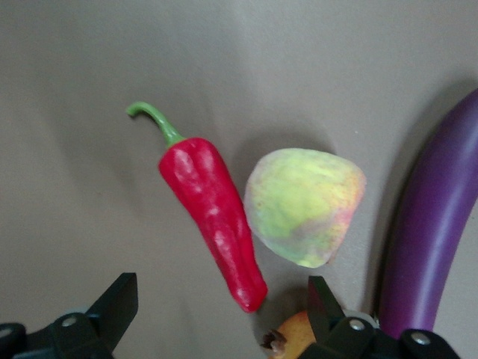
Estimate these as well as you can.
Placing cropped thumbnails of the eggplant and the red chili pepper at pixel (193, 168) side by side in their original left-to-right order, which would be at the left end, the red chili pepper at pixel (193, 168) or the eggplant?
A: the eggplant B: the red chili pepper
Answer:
B
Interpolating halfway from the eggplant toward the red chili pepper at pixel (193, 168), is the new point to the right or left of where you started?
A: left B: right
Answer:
A
